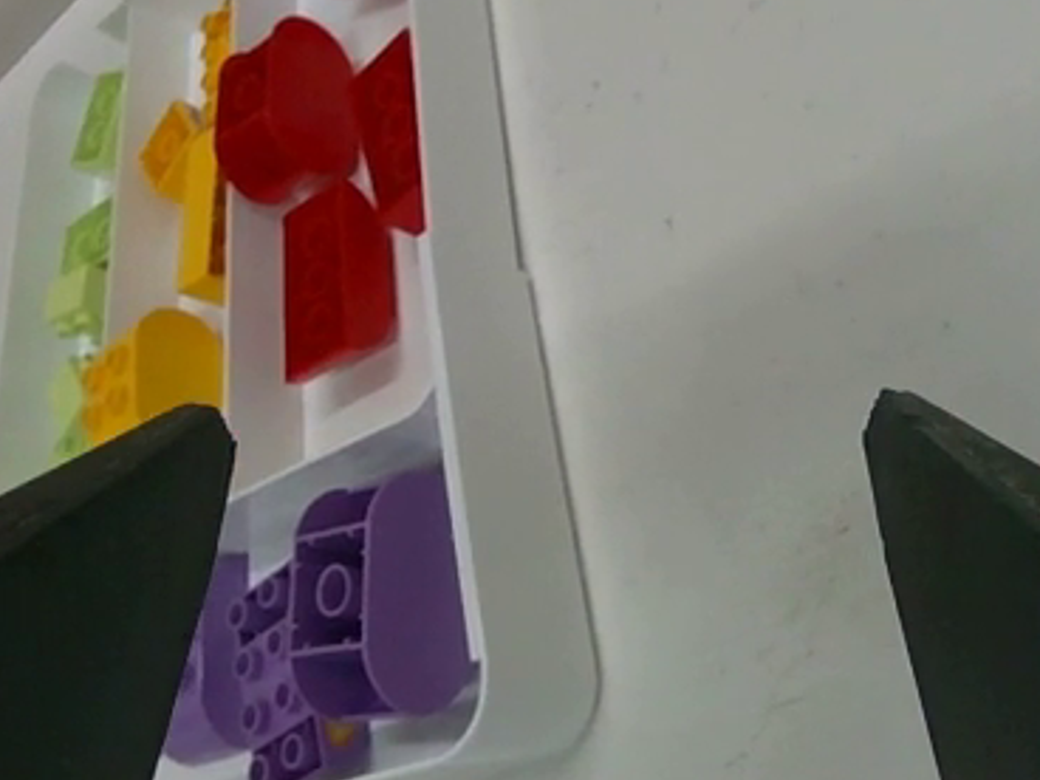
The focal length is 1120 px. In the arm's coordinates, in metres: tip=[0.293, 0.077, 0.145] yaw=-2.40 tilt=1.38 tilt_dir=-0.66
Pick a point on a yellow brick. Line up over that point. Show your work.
Yellow brick: pixel (204, 193)
Spot straight below the gripper: (943, 563)
Gap right in the picture ≈ -0.238 m
Gap up in the picture ≈ 0.157 m
Picture right, in the arm's axes = (cos(yaw), sin(yaw)) = (cos(-2.40), sin(-2.40)) = (-0.737, -0.675)
Picture up, in the arm's axes = (-sin(yaw), cos(yaw)) = (0.675, -0.737)
Move = gap right × picture right + gap up × picture up = -0.238 × (-0.737, -0.675) + 0.157 × (0.675, -0.737) = (0.281, 0.045) m
Goal = tip + move = (0.293, 0.077) + (0.281, 0.045) = (0.574, 0.122) m
Distance to move = √(0.281² + 0.045²) = 0.285 m
Lined up already (within 0.02 m)? 0.285 ≥ 0.02, so no
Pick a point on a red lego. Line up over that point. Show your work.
Red lego: pixel (337, 244)
Spot straight below the gripper: (943, 563)
Gap right in the picture ≈ -0.174 m
Gap up in the picture ≈ 0.120 m
Picture right, in the arm's axes = (cos(yaw), sin(yaw)) = (cos(-2.40), sin(-2.40)) = (-0.737, -0.675)
Picture up, in the arm's axes = (-sin(yaw), cos(yaw)) = (0.675, -0.737)
Move = gap right × picture right + gap up × picture up = -0.174 × (-0.737, -0.675) + 0.120 × (0.675, -0.737) = (0.209, 0.029) m
Goal = tip + move = (0.293, 0.077) + (0.209, 0.029) = (0.502, 0.106) m
Distance to move = √(0.209² + 0.029²) = 0.211 m
Lined up already (within 0.02 m)? 0.211 ≥ 0.02, so no
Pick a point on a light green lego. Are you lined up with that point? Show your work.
Light green lego: pixel (91, 156)
Spot straight below the gripper: (943, 563)
Gap right in the picture ≈ -0.352 m
Gap up in the picture ≈ 0.220 m
Picture right, in the arm's axes = (cos(yaw), sin(yaw)) = (cos(-2.40), sin(-2.40)) = (-0.737, -0.675)
Picture up, in the arm's axes = (-sin(yaw), cos(yaw)) = (0.675, -0.737)
Move = gap right × picture right + gap up × picture up = -0.352 × (-0.737, -0.675) + 0.220 × (0.675, -0.737) = (0.408, 0.075) m
Goal = tip + move = (0.293, 0.077) + (0.408, 0.075) = (0.701, 0.152) m
Distance to move = √(0.408² + 0.075²) = 0.415 m
Lined up (within 0.02 m)? 0.415 ≥ 0.02, so no
